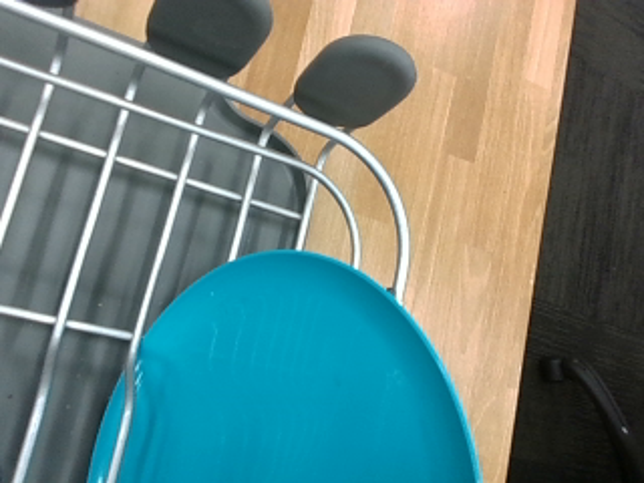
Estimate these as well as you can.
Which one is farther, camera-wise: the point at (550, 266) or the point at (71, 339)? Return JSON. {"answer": "point at (550, 266)"}
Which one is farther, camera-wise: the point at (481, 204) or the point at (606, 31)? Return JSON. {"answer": "point at (606, 31)"}
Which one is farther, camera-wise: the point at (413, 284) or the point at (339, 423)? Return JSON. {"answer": "point at (413, 284)"}
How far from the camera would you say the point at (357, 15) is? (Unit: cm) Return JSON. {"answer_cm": 38.1}
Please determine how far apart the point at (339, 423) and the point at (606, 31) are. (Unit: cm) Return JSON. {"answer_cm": 163.1}
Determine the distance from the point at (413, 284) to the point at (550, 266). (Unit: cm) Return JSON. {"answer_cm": 110.6}
